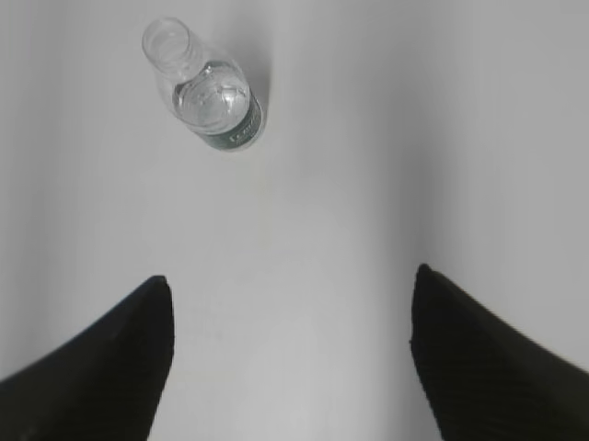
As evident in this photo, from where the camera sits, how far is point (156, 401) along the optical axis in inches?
4.26

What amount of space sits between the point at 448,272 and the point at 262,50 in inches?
10.64

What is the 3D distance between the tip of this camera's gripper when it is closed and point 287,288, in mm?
298

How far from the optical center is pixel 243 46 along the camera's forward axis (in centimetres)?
43.7

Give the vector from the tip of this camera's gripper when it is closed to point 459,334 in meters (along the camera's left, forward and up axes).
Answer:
(-0.034, -0.030, -0.001)

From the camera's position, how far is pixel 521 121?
0.410 meters

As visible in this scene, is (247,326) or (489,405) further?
(247,326)

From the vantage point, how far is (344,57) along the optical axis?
429mm

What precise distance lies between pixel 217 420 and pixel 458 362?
37.1 centimetres

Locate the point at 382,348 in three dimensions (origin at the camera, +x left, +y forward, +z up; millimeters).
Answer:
(-76, 403, -129)

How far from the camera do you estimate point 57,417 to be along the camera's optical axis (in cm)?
6.4

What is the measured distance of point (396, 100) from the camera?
0.421 meters

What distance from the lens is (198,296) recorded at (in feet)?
1.378

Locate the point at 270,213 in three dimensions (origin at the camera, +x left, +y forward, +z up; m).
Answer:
(0.025, 0.421, -0.009)

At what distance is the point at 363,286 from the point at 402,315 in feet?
0.138

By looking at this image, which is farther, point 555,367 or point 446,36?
point 446,36

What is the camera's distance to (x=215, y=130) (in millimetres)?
353

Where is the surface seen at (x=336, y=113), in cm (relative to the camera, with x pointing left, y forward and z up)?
(-3.7, 42.5, 8.5)

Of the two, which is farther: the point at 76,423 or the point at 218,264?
the point at 218,264

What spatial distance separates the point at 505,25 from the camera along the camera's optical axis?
419mm

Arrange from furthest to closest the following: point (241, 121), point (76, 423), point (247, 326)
point (247, 326), point (241, 121), point (76, 423)

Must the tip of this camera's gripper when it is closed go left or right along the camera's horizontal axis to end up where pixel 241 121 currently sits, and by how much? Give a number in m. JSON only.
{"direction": "left", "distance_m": 0.044}

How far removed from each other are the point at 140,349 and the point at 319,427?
1.154 feet

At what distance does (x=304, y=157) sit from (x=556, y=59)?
0.803ft

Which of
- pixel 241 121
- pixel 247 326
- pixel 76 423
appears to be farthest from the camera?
pixel 247 326

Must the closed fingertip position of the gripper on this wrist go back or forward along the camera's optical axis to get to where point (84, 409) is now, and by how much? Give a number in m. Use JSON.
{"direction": "back", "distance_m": 0.049}

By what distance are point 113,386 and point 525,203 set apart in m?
0.399
